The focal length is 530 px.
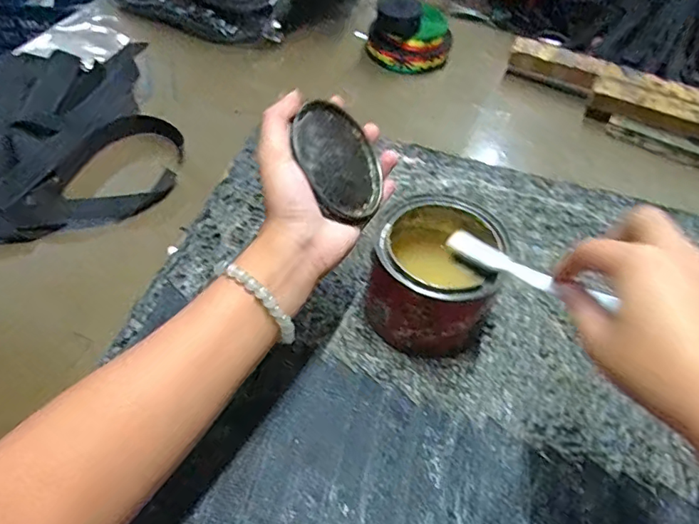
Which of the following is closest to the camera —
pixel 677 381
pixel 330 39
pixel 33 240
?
pixel 677 381

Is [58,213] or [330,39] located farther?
[330,39]

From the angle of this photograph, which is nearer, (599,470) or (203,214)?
(599,470)

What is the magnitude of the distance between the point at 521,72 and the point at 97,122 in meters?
0.542

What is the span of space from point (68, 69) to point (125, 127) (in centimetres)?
10.3

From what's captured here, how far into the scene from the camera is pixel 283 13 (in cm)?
70.7

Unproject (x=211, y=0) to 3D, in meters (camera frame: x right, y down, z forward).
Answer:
(-0.180, -0.341, 0.692)

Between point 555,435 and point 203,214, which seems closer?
point 555,435

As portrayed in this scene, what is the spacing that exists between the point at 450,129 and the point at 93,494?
0.544 meters

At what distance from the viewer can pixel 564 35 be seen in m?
0.795

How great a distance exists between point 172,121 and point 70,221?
17.1 centimetres

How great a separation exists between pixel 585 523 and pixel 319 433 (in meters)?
0.192

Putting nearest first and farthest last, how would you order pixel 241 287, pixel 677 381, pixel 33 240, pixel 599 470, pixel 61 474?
pixel 677 381, pixel 61 474, pixel 241 287, pixel 599 470, pixel 33 240

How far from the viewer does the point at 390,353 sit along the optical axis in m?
0.434

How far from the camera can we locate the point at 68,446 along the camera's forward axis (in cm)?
25.6

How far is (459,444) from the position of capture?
39.0cm

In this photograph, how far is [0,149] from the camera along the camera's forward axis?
52.4 cm

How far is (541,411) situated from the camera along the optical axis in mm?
413

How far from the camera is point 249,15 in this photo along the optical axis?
0.703 metres

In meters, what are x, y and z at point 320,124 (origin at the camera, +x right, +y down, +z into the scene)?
(-0.021, -0.101, 0.391)

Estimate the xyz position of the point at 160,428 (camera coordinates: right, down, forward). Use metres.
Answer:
(-0.099, 0.088, 0.279)

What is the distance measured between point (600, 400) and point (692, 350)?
217 mm

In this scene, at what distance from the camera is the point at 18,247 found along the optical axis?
19.57 inches
